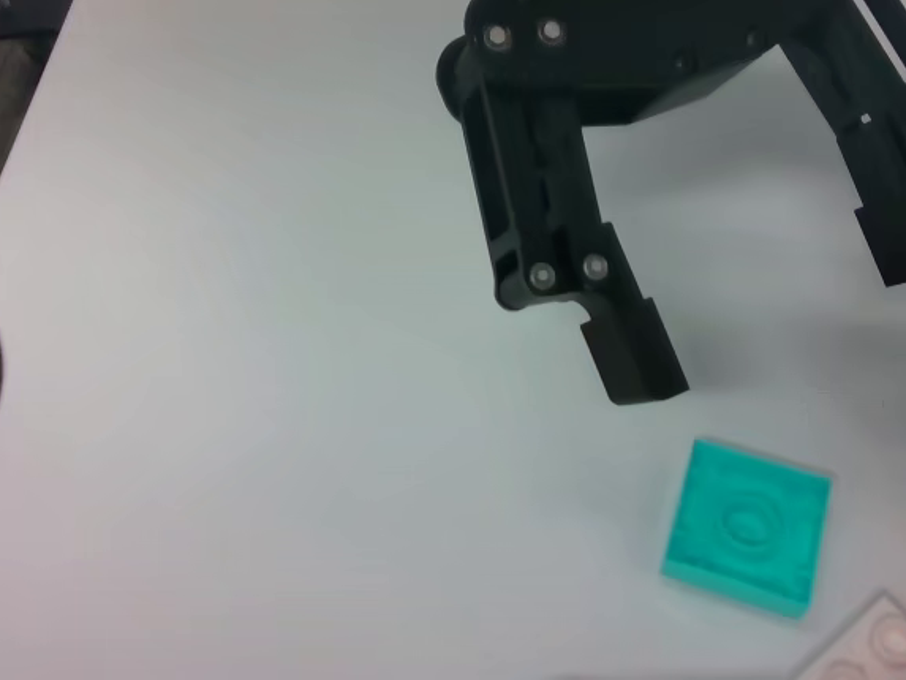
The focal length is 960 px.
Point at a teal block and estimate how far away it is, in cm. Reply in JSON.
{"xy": [747, 527], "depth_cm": 21.6}
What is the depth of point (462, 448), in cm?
23.7
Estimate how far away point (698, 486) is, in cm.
22.1
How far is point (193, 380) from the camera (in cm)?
24.9
